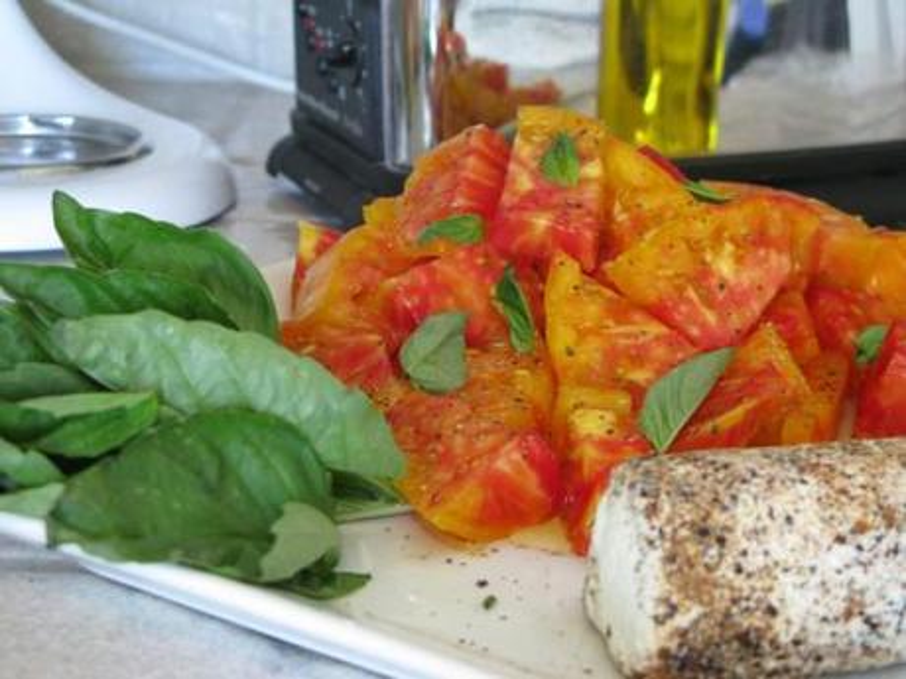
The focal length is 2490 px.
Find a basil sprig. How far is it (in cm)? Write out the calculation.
Location: (680, 396)
Edge pixels: (647, 437), (729, 347)
Span in the image = √((729 - 647)² + (437 - 347)²) = 122 px
Actual span ≈ 3.2 cm
Distance from the camera = focal length · actual span / span in the image = 2490 · 3.2 / 122 = 65.3 cm
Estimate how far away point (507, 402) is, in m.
0.659
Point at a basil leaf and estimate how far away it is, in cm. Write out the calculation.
Location: (233, 382)
Edge pixels: (60, 323), (402, 457)
Span in the image = √((402 - 60)² + (457 - 323)²) = 367 px
Actual span ≈ 9.0 cm
Distance from the camera = focal length · actual span / span in the image = 2490 · 9.0 / 367 = 61.1 cm
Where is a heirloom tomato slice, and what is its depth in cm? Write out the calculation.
Location: (481, 449)
Edge pixels: (461, 538), (505, 347)
Span in the image = √((505 - 461)² + (538 - 347)²) = 196 px
Actual span ≈ 5.0 cm
Distance from the camera = focal length · actual span / span in the image = 2490 · 5.0 / 196 = 63.5 cm
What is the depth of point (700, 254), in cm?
68.2
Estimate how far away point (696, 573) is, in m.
0.554
